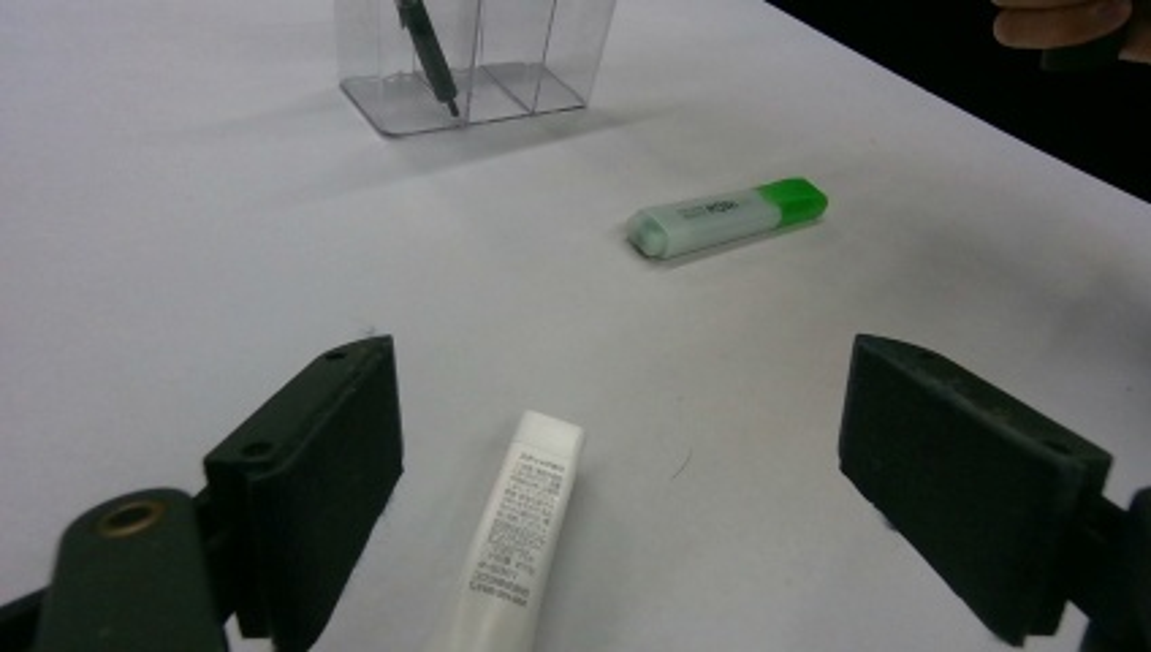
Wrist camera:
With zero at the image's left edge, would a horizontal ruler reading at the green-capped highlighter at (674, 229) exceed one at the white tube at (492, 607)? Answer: yes
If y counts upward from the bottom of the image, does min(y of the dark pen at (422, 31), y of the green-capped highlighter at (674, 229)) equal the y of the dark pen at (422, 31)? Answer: no
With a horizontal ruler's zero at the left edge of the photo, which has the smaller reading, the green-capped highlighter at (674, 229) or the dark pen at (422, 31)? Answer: the dark pen
